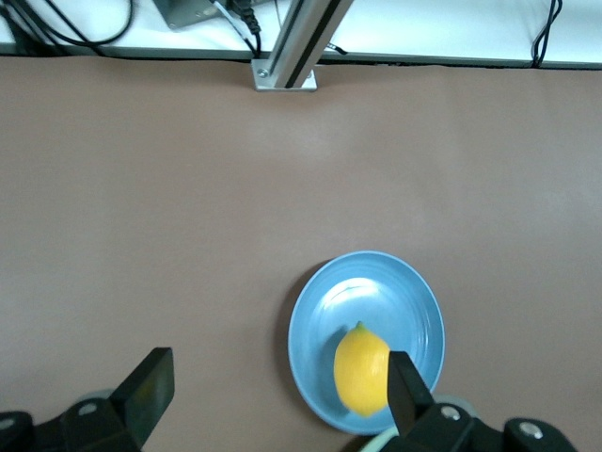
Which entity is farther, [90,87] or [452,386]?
[452,386]

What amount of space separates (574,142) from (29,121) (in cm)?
78.9

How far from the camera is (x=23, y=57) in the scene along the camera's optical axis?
36.4cm

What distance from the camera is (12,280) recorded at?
12.79 inches

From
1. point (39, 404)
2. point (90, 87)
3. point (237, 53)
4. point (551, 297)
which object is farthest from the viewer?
point (551, 297)

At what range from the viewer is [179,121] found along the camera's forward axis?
0.404 m

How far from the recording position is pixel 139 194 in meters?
0.376

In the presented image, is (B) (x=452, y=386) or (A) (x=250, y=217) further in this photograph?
(B) (x=452, y=386)

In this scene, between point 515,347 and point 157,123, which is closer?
point 157,123

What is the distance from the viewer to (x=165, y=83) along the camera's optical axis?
0.407 m

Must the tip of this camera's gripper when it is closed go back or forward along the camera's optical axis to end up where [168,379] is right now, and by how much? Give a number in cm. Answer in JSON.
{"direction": "back", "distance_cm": 1.8}

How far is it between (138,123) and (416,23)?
0.421 metres

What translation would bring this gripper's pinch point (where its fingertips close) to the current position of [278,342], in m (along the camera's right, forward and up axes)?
(-0.017, 0.230, -0.059)

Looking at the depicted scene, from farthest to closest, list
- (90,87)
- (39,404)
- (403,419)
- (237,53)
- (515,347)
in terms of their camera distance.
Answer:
(515,347) → (237,53) → (90,87) → (39,404) → (403,419)

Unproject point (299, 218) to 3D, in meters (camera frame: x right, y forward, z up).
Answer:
(-0.005, 0.431, 0.013)

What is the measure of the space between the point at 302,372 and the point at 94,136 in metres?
0.325

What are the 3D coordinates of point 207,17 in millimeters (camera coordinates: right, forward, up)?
(-114, 428, 252)

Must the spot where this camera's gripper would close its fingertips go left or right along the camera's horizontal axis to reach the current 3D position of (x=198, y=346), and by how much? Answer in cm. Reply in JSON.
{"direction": "left", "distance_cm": 9.5}

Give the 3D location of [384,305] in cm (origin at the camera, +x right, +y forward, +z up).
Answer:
(9.7, 43.8, -9.1)

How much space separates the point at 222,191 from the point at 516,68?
0.552 metres

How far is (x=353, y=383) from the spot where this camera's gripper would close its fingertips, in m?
0.219

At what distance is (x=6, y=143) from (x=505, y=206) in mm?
622

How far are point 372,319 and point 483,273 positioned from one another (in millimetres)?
192

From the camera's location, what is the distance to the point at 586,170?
0.623m

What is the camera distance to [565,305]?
54.4cm

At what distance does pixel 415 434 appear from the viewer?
92 mm

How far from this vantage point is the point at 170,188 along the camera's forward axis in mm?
387
